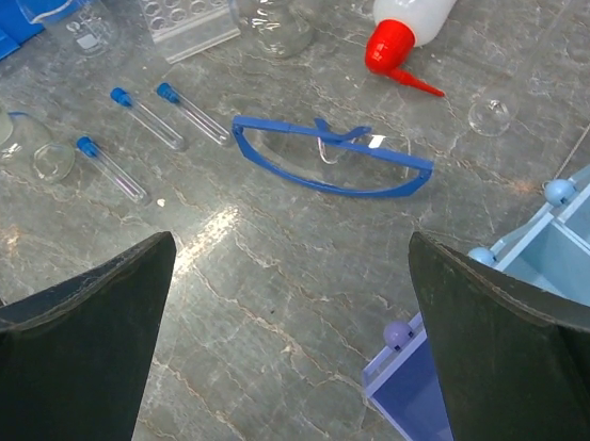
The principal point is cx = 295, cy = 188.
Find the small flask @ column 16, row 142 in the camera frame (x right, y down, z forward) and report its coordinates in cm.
[-21.4, -3.5, 31.6]
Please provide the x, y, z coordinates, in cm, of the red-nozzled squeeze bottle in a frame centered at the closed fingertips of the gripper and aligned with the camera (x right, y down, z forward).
[9.6, -16.8, 17.7]
